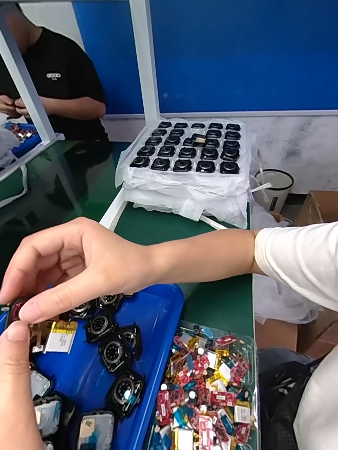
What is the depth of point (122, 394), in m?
0.26
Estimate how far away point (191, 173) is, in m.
0.50
